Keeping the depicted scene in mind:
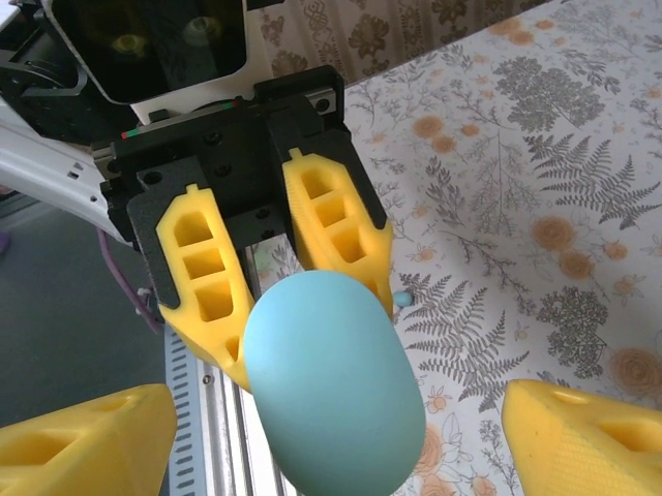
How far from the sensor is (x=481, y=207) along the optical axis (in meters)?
0.456

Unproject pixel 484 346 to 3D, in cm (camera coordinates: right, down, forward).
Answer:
(14.2, 9.4, 38.0)

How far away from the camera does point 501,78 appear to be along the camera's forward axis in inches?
21.53

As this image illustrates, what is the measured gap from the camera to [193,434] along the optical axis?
16.38 inches

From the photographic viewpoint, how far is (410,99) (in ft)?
1.888

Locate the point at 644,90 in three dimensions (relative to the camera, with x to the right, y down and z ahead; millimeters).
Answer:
(368, -186, 472)

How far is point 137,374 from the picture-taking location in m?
0.473

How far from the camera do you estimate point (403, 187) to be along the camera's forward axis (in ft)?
1.640

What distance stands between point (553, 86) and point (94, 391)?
2.246 ft

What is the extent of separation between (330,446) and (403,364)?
1.04 inches

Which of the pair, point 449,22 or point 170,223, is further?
point 449,22

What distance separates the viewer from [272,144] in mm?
145

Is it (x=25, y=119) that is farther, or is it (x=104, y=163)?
(x=25, y=119)

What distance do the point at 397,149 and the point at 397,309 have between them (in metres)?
0.225

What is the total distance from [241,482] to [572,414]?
38.6cm

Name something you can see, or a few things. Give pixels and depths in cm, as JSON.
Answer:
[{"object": "case", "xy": [333, 398], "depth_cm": 9.4}]

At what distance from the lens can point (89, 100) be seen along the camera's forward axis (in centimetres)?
21.3

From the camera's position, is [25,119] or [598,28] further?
[598,28]
